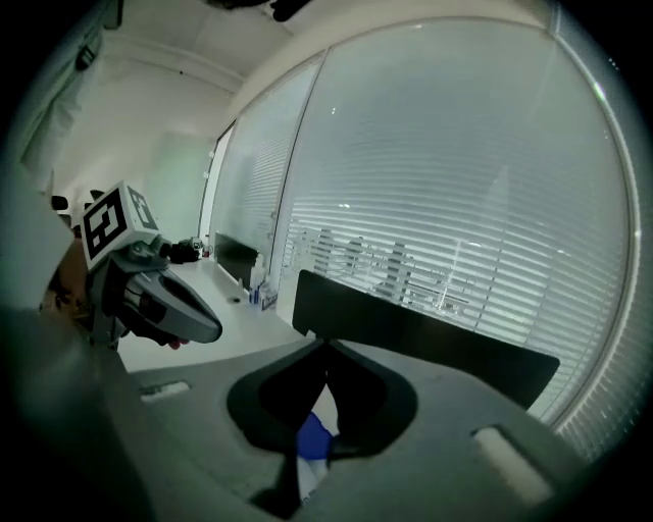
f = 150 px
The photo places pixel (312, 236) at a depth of 511 mm.
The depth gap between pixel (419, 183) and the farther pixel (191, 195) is 1209 mm.
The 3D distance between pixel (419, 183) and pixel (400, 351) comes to 405 mm.
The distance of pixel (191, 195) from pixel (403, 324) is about 2517 mm.
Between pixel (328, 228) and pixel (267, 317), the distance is 412 mm.
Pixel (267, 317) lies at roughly 565 mm from the camera.
